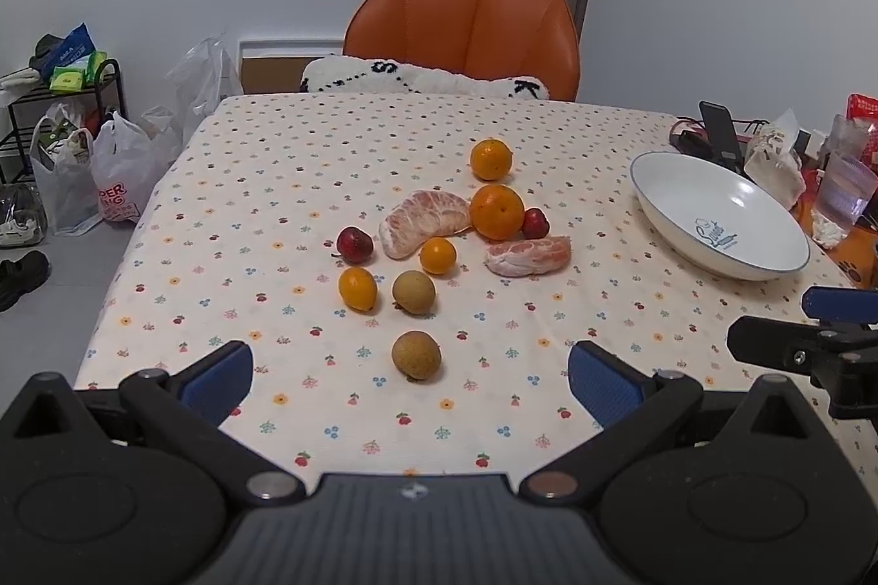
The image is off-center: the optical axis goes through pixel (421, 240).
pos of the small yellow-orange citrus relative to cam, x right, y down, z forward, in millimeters (-35, 35, 292)
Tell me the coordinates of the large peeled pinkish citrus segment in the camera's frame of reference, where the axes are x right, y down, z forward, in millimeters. (7, -7, 364)
